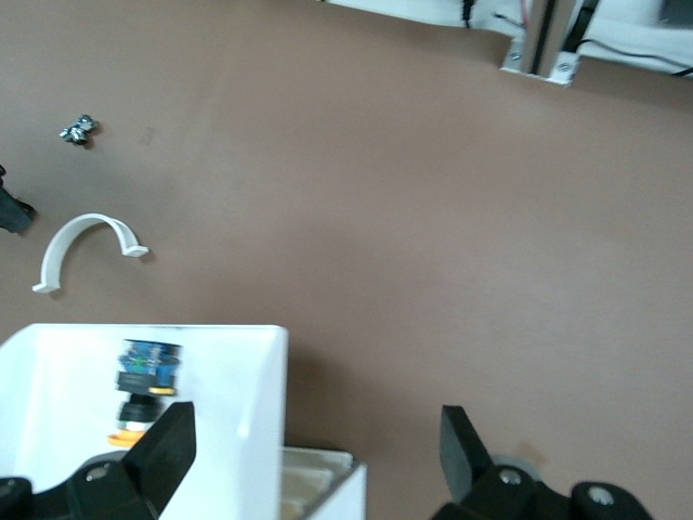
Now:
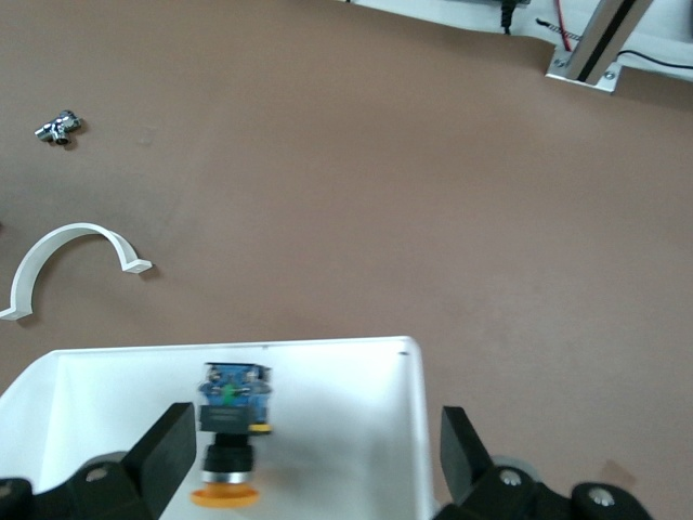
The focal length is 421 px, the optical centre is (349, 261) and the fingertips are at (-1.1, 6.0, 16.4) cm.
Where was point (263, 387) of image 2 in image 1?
[166, 360]
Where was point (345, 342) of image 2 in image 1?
[234, 329]
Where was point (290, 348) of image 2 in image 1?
[198, 330]
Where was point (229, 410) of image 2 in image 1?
[136, 376]
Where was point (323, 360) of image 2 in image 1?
[218, 341]
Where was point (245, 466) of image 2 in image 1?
[148, 418]
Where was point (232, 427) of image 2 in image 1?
[137, 389]
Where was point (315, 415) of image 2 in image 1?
[212, 384]
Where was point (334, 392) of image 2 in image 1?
[224, 367]
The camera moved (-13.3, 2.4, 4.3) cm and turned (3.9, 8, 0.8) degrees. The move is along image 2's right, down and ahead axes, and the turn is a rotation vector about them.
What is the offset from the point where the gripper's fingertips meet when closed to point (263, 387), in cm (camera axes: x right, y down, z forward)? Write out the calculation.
In image 1: (166, 360)
Lens distortion: small
With the camera's turn undone = (166, 360) rotated by (-3.9, -8, -0.8) degrees = (88, 403)
Parallax in x = 88 - 263 = -175 px
Pixels from centre = 88 - 349 = -261 px
Depth = (focal length × move right - pixels from centre × move ahead) / parallax = (421 × (-13.3) - (-261) × 4.3) / (-175) = (-5599.3 - (-1122.3)) / (-175) = -4477 / (-175) = 25.6 cm
Right of the camera = (x - centre x) × depth / focal length = (263 - 349) × 25.6 / 421 = -5.2 cm
Down from the camera = (y - centre y) × depth / focal length = (387 - 261) × 25.6 / 421 = 7.7 cm
From the fingertips = (right, down, depth) - fingertips = (-5.2, 7.7, 25.6) - (-1.1, 6.0, 16.4) = (-4.1, 1.7, 9.2) cm
Would the fingertips close on that exact spot? no
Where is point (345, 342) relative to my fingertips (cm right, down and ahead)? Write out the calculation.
In image 1: (234, 329)
Lens distortion: small
With the camera's turn undone = (234, 329) rotated by (-3.9, -8, -0.8) degrees = (167, 365)
Parallax in x = 167 - 345 = -178 px
Pixels from centre = 167 - 349 = -182 px
Depth = (focal length × move right - pixels from centre × move ahead) / parallax = (421 × (-13.3) - (-182) × 4.3) / (-178) = (-5599.3 - (-782.6)) / (-178) = -4816.7 / (-178) = 27.1 cm
Right of the camera = (x - centre x) × depth / focal length = (345 - 349) × 27.1 / 421 = -0.3 cm
Down from the camera = (y - centre y) × depth / focal length = (342 - 261) × 27.1 / 421 = 5.2 cm
From the fingertips = (right, down, depth) - fingertips = (-0.3, 5.2, 27.1) - (-1.1, 6.0, 16.4) = (0.8, -0.8, 10.7) cm
Would the fingertips close on that exact spot? no
